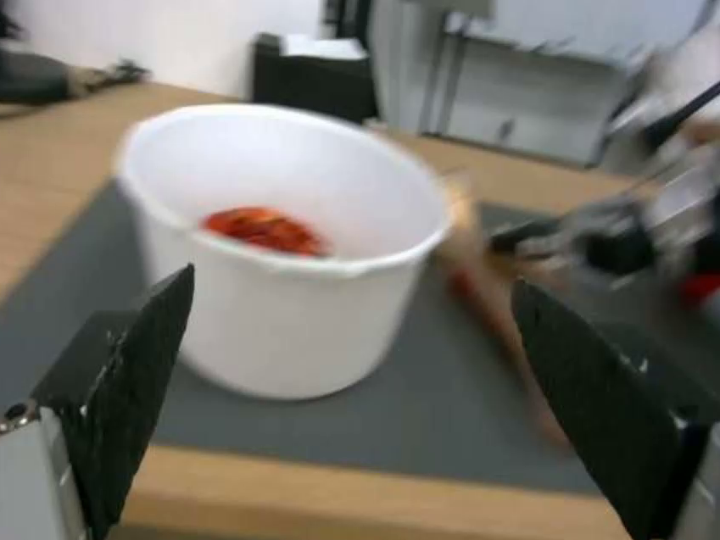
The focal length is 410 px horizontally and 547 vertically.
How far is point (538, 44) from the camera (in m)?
2.767
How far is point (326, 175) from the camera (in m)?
0.390
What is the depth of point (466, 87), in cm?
296.0
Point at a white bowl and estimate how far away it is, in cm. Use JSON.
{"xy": [284, 326], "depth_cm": 23.3}
